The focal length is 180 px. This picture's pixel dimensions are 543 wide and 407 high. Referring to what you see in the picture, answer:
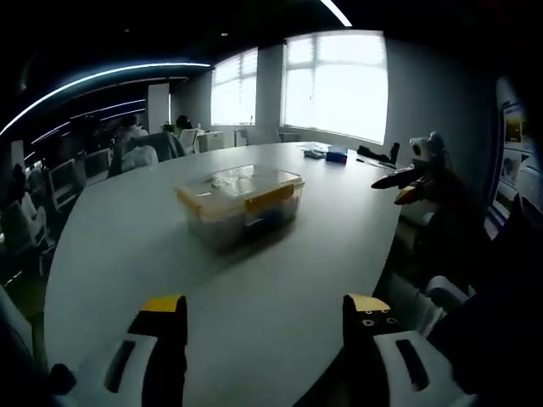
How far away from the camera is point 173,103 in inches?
197.71

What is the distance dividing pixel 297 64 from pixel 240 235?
125.39 inches

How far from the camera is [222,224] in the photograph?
0.897 ft

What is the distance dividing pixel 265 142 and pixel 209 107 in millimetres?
3435

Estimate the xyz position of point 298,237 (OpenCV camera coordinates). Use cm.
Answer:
(5.6, 4.3, 33.6)

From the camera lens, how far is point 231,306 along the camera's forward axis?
0.202 m

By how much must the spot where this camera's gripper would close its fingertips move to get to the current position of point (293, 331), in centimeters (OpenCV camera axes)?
(3.1, 8.3, 5.0)

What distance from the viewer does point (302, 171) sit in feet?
2.448

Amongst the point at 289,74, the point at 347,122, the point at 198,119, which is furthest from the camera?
the point at 198,119

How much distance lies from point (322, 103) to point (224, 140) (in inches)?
82.31

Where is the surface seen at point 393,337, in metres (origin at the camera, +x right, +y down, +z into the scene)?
(0.057, 0.056, 0.052)

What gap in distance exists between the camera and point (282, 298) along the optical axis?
216 millimetres

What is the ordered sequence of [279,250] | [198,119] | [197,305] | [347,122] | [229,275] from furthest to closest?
[198,119] > [347,122] > [279,250] > [229,275] > [197,305]

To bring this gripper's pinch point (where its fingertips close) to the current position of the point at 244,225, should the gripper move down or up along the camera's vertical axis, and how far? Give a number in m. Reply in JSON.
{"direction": "up", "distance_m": 0.032}

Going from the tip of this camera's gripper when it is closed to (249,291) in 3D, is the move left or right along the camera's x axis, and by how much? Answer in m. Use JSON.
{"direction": "left", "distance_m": 0.023}

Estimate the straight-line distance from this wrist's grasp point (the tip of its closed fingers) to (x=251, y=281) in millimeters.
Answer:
126

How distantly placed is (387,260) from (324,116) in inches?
102.29

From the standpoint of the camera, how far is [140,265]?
0.791 feet

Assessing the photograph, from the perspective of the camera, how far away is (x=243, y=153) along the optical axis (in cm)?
109.8

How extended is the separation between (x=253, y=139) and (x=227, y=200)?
5.397 ft

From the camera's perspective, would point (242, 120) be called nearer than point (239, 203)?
No

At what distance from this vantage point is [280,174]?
1.231 ft

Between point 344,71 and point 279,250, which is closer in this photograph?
point 279,250

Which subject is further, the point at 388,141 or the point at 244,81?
the point at 244,81

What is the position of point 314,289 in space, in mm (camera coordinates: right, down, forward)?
(63, 104, 229)

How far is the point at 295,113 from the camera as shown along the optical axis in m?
2.589

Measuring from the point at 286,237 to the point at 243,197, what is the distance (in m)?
0.120
